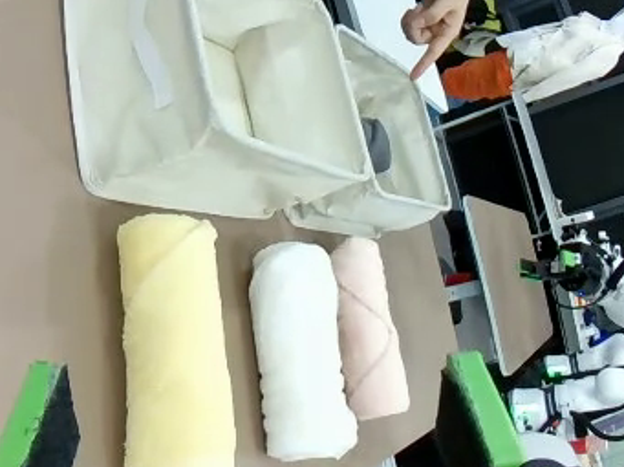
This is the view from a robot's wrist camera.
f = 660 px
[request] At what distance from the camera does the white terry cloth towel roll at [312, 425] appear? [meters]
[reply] 0.569 m
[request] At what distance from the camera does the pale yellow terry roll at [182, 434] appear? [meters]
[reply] 0.427 m
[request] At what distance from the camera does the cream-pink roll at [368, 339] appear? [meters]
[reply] 0.737 m
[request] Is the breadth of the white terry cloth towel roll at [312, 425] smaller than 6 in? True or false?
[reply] true
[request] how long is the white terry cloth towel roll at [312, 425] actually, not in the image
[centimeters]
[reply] 20.3 cm
